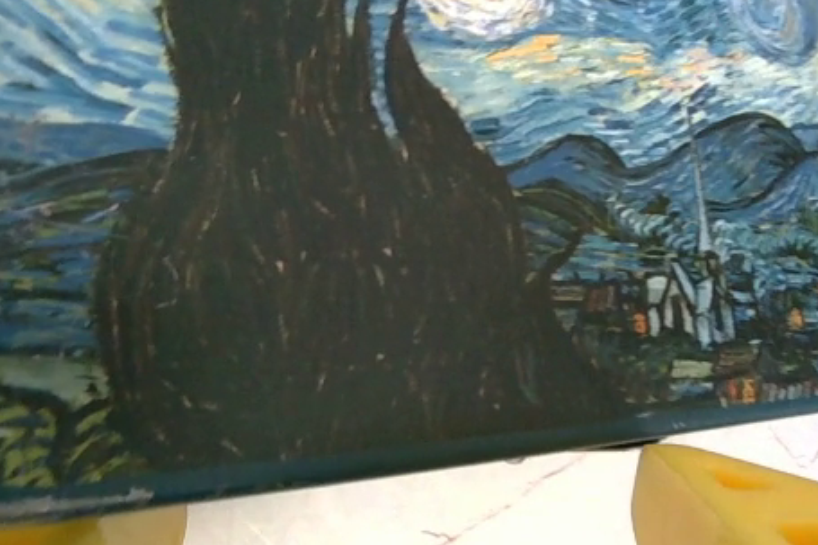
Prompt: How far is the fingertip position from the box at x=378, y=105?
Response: approx 5.0 cm

